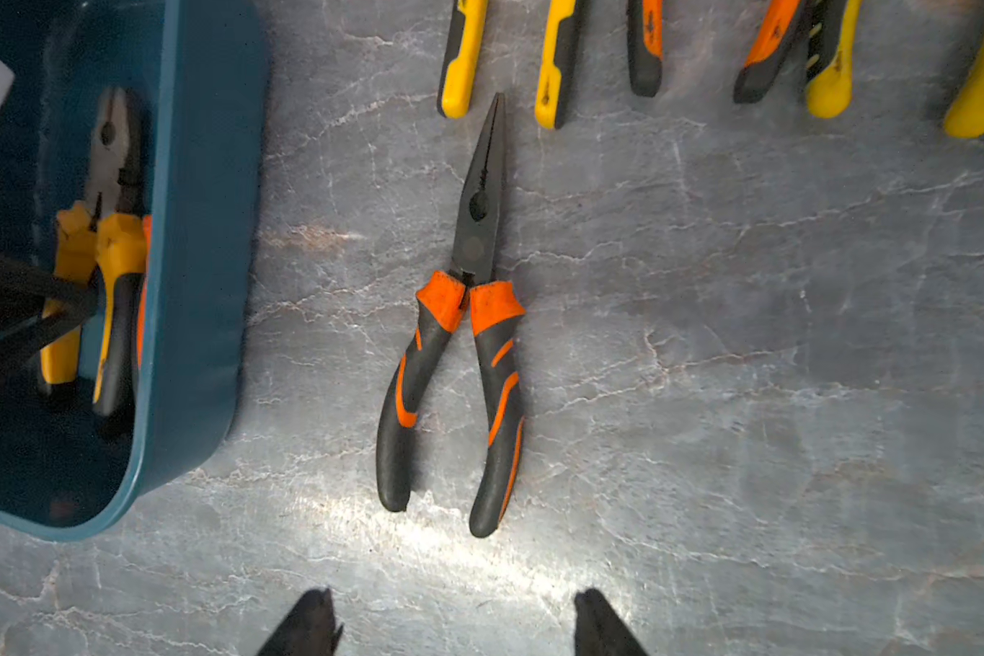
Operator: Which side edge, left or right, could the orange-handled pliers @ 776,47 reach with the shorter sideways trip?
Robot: right
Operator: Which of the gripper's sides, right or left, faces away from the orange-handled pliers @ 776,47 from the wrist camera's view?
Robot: left
